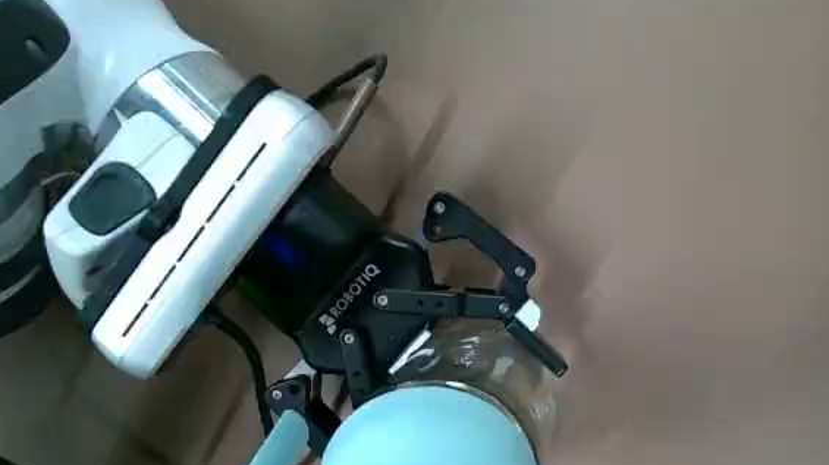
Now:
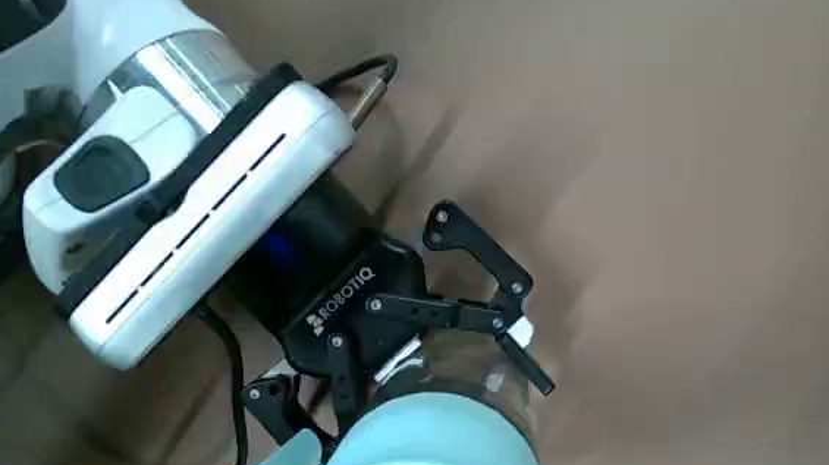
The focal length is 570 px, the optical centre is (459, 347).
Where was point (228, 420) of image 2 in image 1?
[257, 422]
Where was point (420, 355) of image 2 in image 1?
[431, 345]
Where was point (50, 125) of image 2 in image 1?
[68, 157]
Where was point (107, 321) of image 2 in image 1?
[124, 335]
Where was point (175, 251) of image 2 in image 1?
[177, 264]
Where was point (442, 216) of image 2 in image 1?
[439, 207]
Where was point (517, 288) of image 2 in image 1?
[520, 272]
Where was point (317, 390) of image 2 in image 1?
[341, 387]
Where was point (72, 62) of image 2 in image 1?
[81, 96]
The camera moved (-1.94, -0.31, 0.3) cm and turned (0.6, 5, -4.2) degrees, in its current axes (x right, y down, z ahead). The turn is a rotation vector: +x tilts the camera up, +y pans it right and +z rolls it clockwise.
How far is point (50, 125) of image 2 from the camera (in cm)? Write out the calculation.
Match in image 1: (68, 157)
Lens distortion: small
Corrected for the turn = (68, 157) rotated by (-0.6, -5, 4.2) degrees = (8, 120)
Shift in x = 8 - 50 = -42 px
Pixels from centre = 8 - 459 = -451 px
Depth = (focal length · move right - pixels from centre · move ahead) / shift = (570 · (-1.94) - (-451) · 0.3) / (-42) = (-1105.8 - (-135.3)) / (-42) = -970.5 / (-42) = 23.1 cm
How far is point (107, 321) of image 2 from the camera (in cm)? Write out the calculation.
Match in image 1: (124, 335)
Lens distortion: small
Corrected for the turn = (124, 335) rotated by (-0.6, -5, 4.2) degrees = (55, 313)
Shift in x = 55 - 107 = -52 px
Pixels from centre = 55 - 459 = -404 px
Depth = (focal length · move right - pixels from centre · move ahead) / shift = (570 · (-1.94) - (-404) · 0.3) / (-52) = (-1105.8 - (-121.2)) / (-52) = -984.6 / (-52) = 18.9 cm
